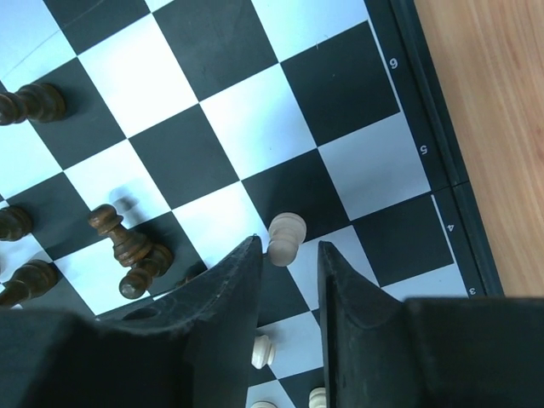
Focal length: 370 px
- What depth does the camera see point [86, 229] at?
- 178 millimetres
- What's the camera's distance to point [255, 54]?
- 137 millimetres
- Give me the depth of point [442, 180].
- 144 millimetres
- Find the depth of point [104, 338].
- 41 millimetres
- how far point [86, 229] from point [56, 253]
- 23 millimetres
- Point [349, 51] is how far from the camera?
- 132 millimetres
